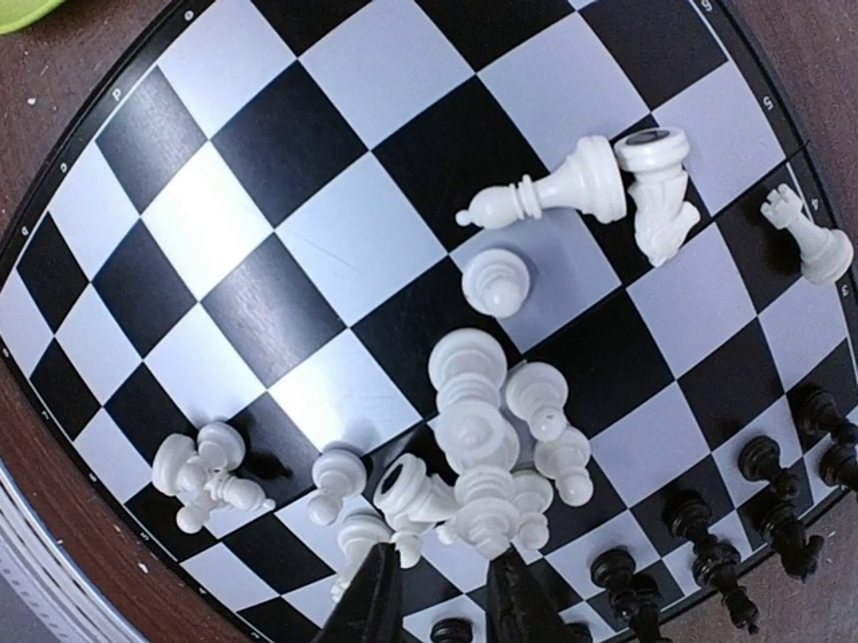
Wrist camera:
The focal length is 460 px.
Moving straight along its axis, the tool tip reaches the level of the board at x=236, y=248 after 0.05 metres.
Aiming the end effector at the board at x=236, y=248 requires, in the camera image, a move up.
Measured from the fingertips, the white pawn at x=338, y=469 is 0.04 metres away.
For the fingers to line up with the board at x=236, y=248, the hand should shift 0.05 metres left.
